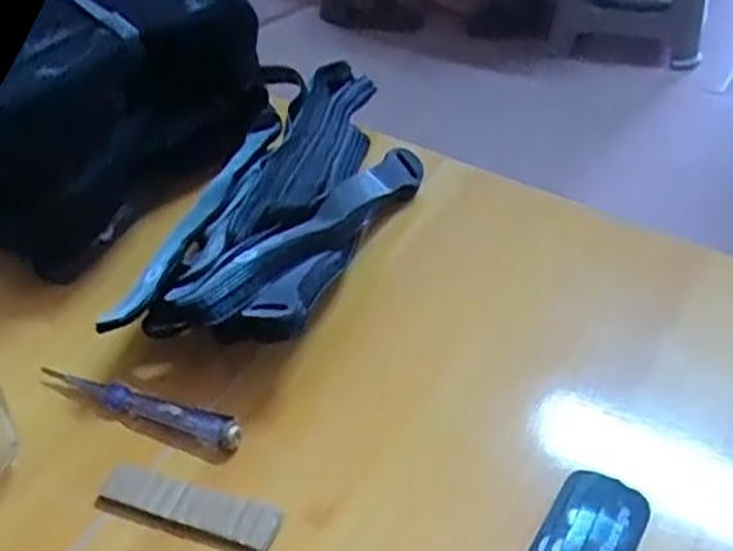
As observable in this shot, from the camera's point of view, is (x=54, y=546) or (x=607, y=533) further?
(x=54, y=546)

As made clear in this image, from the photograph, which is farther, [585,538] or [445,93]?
[445,93]

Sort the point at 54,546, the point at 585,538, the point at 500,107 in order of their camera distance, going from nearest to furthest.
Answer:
1. the point at 585,538
2. the point at 54,546
3. the point at 500,107

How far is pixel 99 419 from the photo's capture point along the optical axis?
384mm

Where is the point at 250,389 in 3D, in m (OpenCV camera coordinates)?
(-0.062, 0.061, 0.394)

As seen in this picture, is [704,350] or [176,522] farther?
[704,350]

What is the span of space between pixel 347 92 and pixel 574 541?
32.5cm

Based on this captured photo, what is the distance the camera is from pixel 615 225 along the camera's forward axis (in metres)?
0.472

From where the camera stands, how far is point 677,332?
1.482 feet

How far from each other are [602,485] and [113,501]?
22.2 cm

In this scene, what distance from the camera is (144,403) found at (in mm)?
375

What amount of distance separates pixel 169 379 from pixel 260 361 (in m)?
0.050

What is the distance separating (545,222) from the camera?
1.565 feet

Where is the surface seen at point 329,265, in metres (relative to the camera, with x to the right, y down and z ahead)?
(-0.020, -0.005, 0.404)

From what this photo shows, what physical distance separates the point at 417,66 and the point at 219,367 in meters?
0.958

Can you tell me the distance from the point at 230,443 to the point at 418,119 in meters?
1.096

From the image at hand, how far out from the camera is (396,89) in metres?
1.302

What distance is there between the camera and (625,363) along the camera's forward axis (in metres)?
0.481

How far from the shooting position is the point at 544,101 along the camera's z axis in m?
1.170

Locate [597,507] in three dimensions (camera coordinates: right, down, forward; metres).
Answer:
(0.100, 0.101, 0.322)

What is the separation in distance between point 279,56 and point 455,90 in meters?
0.312

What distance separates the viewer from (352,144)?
1.574ft

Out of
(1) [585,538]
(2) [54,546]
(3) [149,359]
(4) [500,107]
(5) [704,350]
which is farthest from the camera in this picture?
(4) [500,107]
